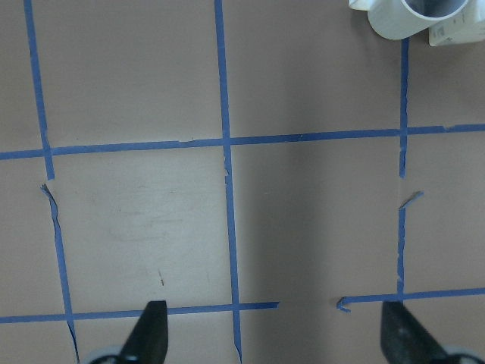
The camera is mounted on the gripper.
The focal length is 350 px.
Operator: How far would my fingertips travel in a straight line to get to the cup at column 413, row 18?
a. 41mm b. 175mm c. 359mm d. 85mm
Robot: c
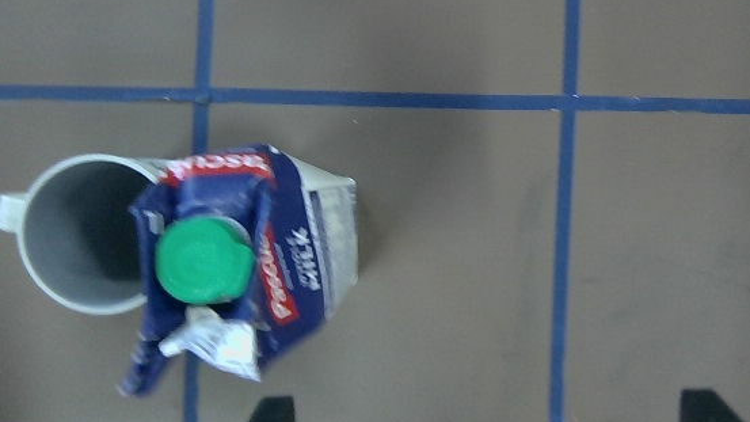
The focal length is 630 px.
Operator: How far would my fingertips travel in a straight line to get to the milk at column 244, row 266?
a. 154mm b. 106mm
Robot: b
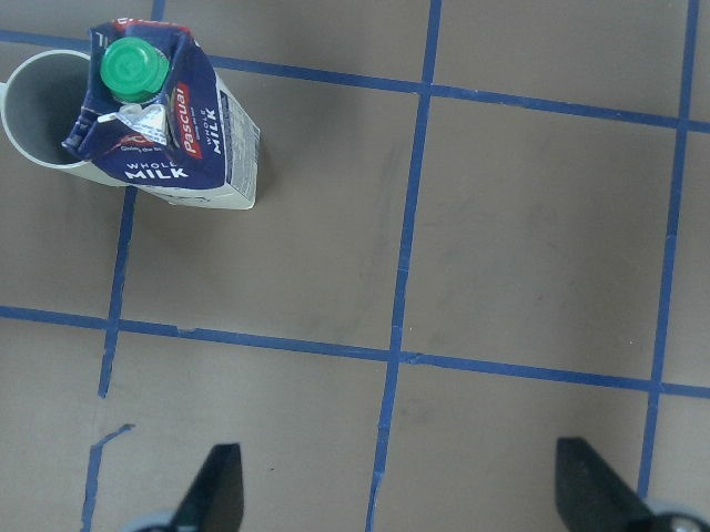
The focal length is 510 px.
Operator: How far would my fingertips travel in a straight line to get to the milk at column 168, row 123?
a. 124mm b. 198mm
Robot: b
